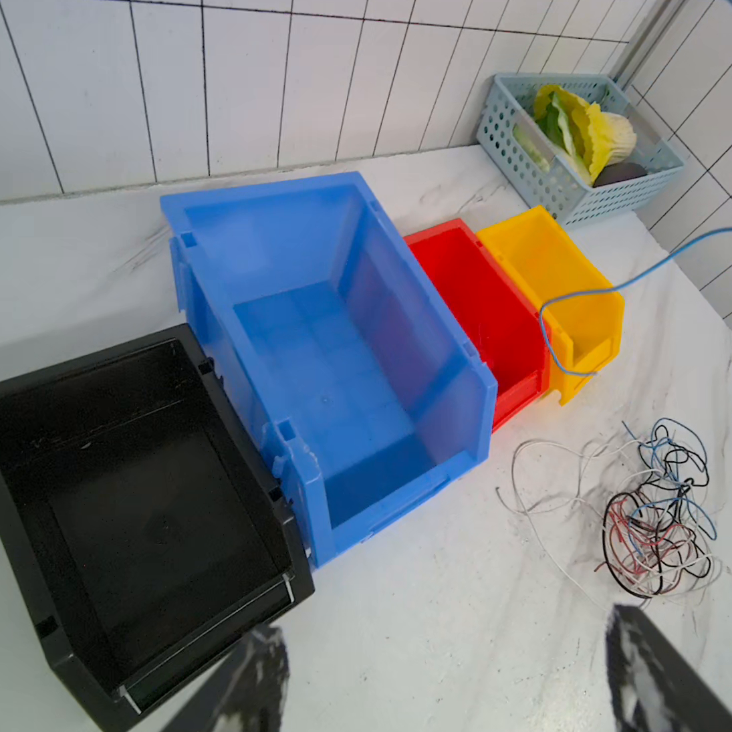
Are my finger tips less than 51 cm off from the larger blue bin at (359, 386)?
Answer: yes
Please say distance from gripper finger tip until the black bin at (137, 505). Reply in plain English.
Answer: Straight-line range from the fingertips to the black bin at (137, 505): 28.1 cm.
